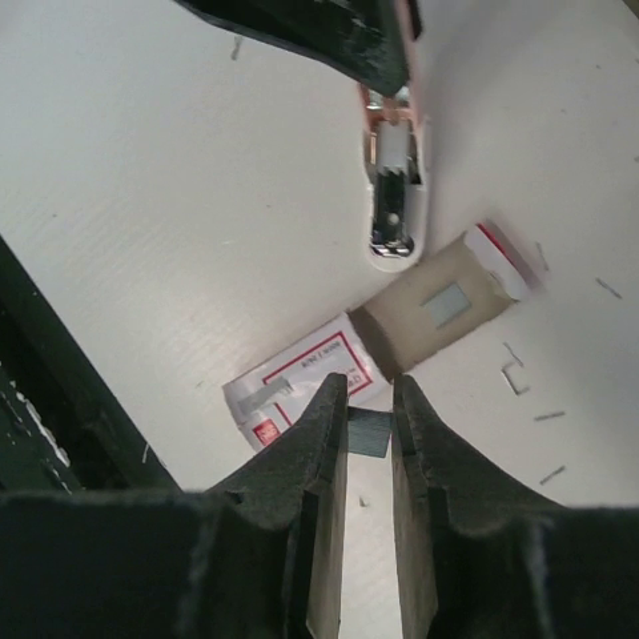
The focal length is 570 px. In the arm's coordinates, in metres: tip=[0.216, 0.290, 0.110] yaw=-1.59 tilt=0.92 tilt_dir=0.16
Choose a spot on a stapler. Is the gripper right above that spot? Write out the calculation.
Stapler: at (393, 180)
Where the gripper would land: (427, 360)
Error right in the image ≈ -0.011 m
Error up in the image ≈ 0.076 m
Image right, in the arm's axes = (cos(yaw), sin(yaw)) = (cos(-1.59), sin(-1.59)) = (-0.019, -1.000)
Image up, in the arm's axes = (-sin(yaw), cos(yaw)) = (1.000, -0.019)
Move = error right * image right + error up * image up = -0.011 * (-0.019, -1.000) + 0.076 * (1.000, -0.019) = (0.076, 0.010) m
Target = tip + move = (0.216, 0.290) + (0.076, 0.010) = (0.292, 0.300) m
Distance to move = sqrt(0.076^2 + 0.010^2) = 0.077 m
Lined up (within 0.02 m)? 0.077 >= 0.02, so no
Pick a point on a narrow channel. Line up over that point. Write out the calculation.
Narrow channel: at (385, 226)
Where the gripper would land: (427, 360)
Error right in the image ≈ -0.015 m
Error up in the image ≈ 0.057 m
Image right, in the arm's axes = (cos(yaw), sin(yaw)) = (cos(-1.59), sin(-1.59)) = (-0.019, -1.000)
Image up, in the arm's axes = (-sin(yaw), cos(yaw)) = (1.000, -0.019)
Move = error right * image right + error up * image up = -0.015 * (-0.019, -1.000) + 0.057 * (1.000, -0.019) = (0.057, 0.014) m
Target = tip + move = (0.216, 0.290) + (0.057, 0.014) = (0.273, 0.304) m
Distance to move = sqrt(0.057^2 + 0.014^2) = 0.059 m
Lined up already (within 0.02 m)? 0.059 >= 0.02, so no
